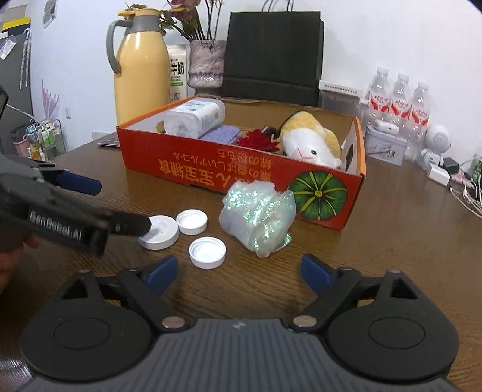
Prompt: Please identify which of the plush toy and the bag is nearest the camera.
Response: From the camera's viewpoint, the closer of the plush toy and the bag is the bag.

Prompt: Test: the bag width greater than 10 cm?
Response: no

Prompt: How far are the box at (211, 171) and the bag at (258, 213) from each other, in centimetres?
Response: Measured in 3D, the distance from the box to the bag is 10.2 cm.

